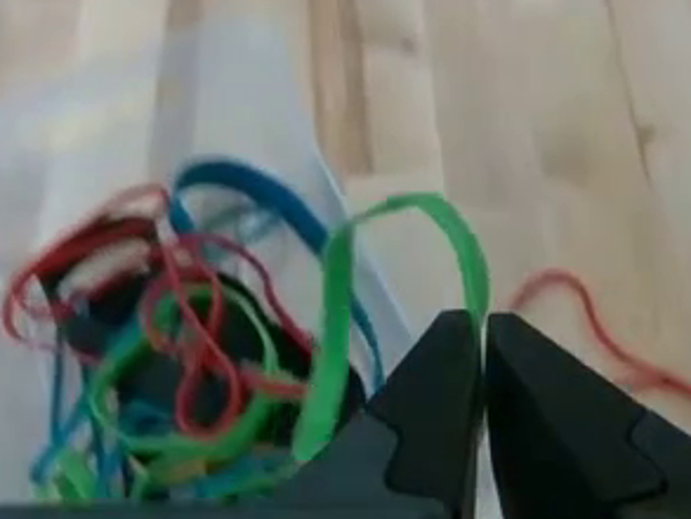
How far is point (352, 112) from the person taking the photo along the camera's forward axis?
35.0cm

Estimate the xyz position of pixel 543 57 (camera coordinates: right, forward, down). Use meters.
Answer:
(0.095, 0.354, -0.097)

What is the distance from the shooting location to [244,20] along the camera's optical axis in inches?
15.06

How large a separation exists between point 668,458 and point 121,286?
23.9cm

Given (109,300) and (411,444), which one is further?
(109,300)

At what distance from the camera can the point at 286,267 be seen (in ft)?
1.023

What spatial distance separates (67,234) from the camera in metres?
0.304

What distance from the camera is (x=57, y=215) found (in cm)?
33.8

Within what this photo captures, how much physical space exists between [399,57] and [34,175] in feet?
0.573

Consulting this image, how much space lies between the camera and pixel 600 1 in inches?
14.47

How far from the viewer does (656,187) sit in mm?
316

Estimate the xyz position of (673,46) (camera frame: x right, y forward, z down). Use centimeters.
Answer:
(15.8, 35.0, -10.3)

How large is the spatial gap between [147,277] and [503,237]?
0.141m

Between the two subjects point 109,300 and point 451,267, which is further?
point 451,267

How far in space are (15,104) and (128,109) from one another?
0.180ft

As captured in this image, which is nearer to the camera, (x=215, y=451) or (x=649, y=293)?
(x=215, y=451)

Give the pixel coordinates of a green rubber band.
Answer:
(404, 253)

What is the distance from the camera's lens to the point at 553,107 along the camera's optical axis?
34.1 cm
